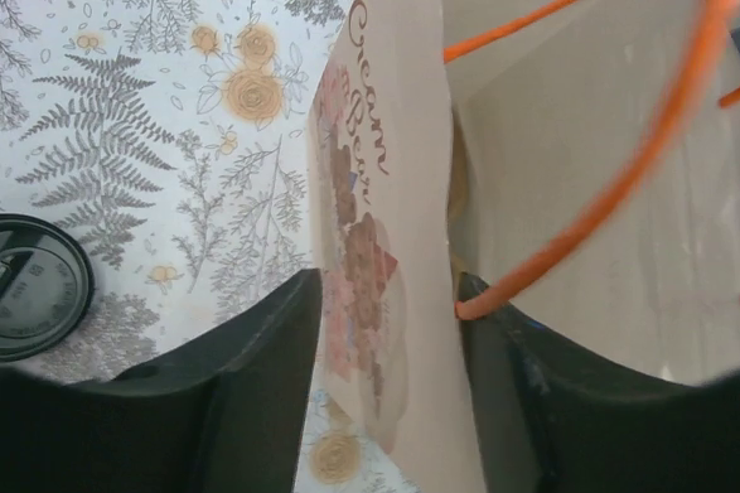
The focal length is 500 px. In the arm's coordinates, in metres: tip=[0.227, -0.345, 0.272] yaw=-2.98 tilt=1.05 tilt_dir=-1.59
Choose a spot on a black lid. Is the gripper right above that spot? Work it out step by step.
Black lid: pixel (46, 270)
Where the gripper would land: (294, 291)
Gap right in the image ≈ -0.165 m
Gap up in the image ≈ 0.012 m
Image right, in the arm's axes = (cos(yaw), sin(yaw)) = (cos(-2.98), sin(-2.98)) = (-0.987, -0.161)
Image up, in the arm's axes = (-sin(yaw), cos(yaw)) = (0.161, -0.987)
Move = gap right × image right + gap up × image up = -0.165 × (-0.987, -0.161) + 0.012 × (0.161, -0.987) = (0.165, 0.015) m
Target = tip + move = (0.227, -0.345) + (0.165, 0.015) = (0.392, -0.330) m
Distance to move = √(0.165² + 0.015²) = 0.166 m
Lined up (within 0.02 m)? 0.166 ≥ 0.02, so no
